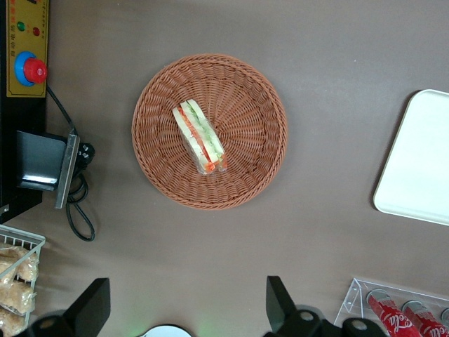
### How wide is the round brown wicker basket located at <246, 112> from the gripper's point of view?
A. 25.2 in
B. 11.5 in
B.

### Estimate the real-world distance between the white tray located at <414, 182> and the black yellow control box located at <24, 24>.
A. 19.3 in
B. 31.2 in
B.

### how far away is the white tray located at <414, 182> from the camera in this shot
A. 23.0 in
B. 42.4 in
A.

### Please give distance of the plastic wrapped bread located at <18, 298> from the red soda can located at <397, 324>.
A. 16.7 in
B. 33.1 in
B.

